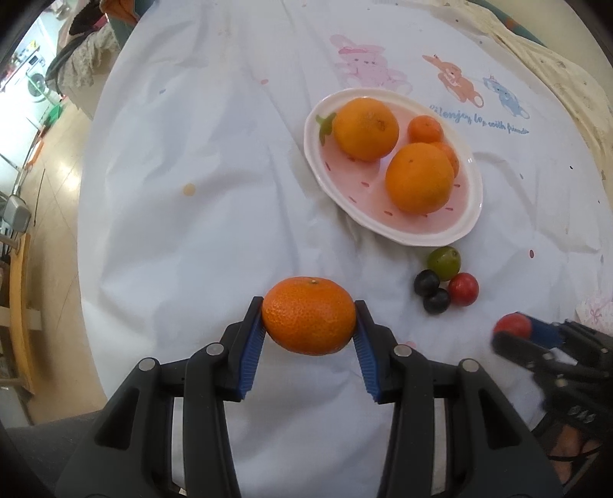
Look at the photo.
Prompt: Regardless of apparent size in the photo, which is smaller, the small orange fruit located at (307, 313) or the large orange located at (420, 173)?
Response: the small orange fruit

Prompt: depth check: moving the plate located at (354, 184) to the small orange fruit located at (307, 313), does it go closer to the camera or farther from it?
Response: closer

Prompt: Which way, left or right, should the small orange fruit located at (307, 313) be dragged across the image to reach the large orange located at (420, 173)?
Response: right

Prompt: depth check: moving the small orange fruit located at (307, 313) to the large orange located at (420, 173), does it go closer to the camera or farther from it?
Response: farther

Prompt: With respect to the picture, does the small orange fruit located at (307, 313) head down or up to reach the large orange located at (420, 173)?
Response: up

Prompt: In the frame, which way do you look from the small orange fruit located at (307, 313) to find the plate located at (354, 184): down or up?
Response: up

